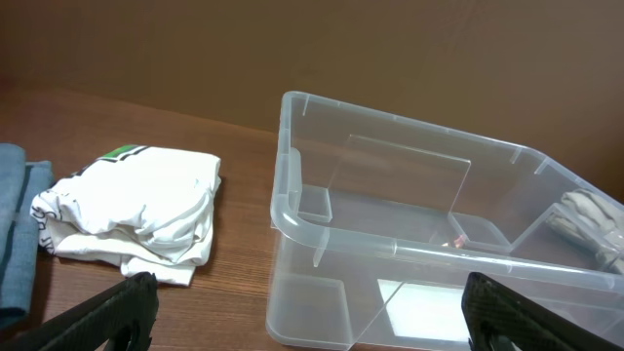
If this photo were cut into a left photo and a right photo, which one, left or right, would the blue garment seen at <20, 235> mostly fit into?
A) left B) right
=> A
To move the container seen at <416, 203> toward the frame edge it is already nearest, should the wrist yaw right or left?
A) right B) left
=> B
